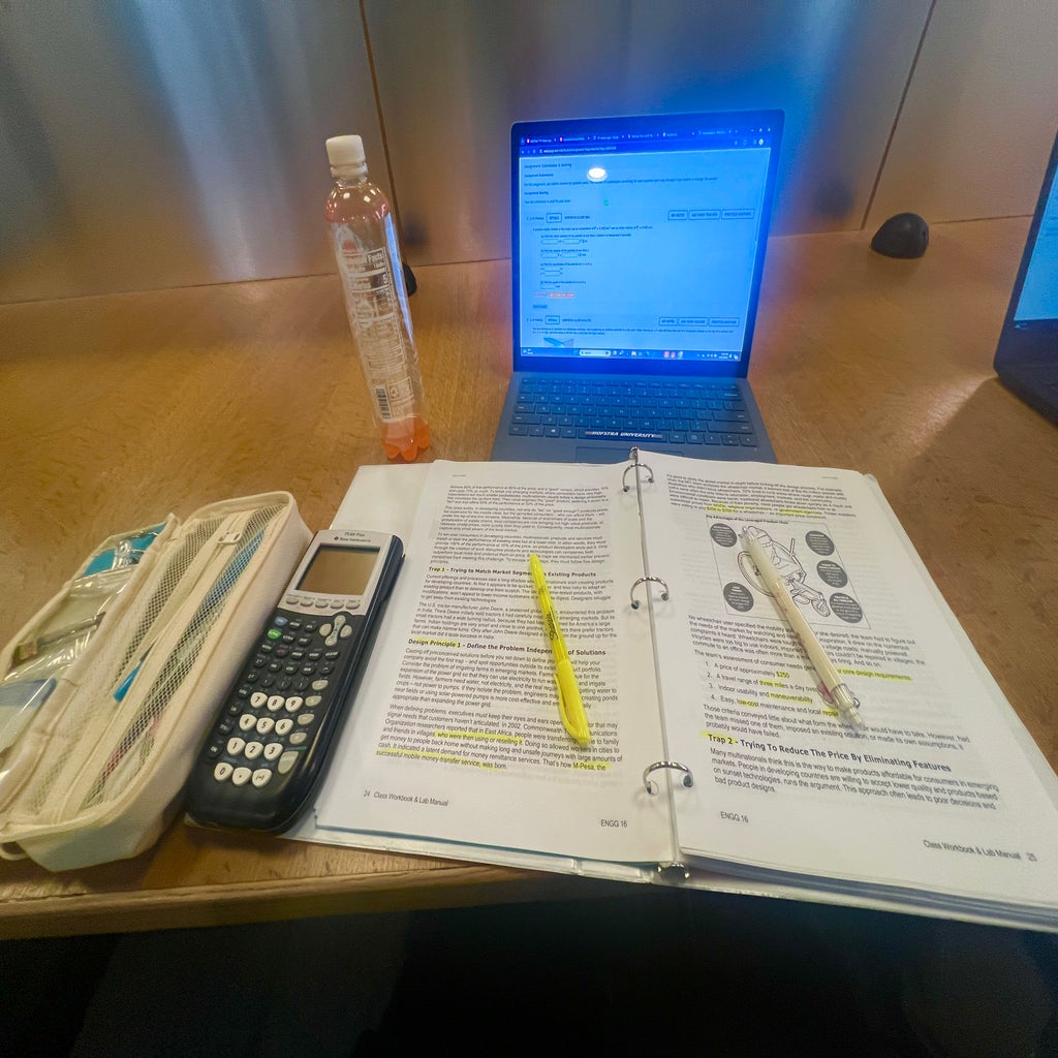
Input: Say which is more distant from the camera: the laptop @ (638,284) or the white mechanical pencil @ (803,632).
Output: laptop
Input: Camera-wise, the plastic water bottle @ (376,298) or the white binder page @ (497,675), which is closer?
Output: white binder page
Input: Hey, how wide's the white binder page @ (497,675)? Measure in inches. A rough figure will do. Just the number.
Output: 9
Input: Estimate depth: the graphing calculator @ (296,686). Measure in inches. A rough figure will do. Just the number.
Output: 15
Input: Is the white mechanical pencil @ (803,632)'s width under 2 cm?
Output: yes
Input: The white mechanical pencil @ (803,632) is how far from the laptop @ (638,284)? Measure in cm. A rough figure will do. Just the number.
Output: 35
